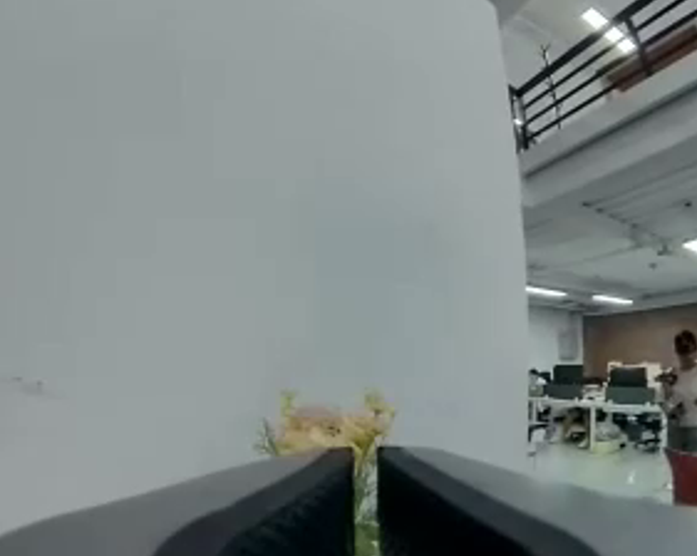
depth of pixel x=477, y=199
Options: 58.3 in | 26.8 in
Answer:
26.8 in
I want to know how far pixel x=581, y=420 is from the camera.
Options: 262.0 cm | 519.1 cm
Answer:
519.1 cm
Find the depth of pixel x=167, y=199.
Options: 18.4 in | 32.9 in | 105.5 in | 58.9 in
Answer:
18.4 in
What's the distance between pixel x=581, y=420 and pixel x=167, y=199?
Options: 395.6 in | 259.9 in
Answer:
259.9 in
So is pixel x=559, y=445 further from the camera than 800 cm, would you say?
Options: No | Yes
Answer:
No
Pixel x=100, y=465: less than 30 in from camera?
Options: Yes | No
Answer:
Yes
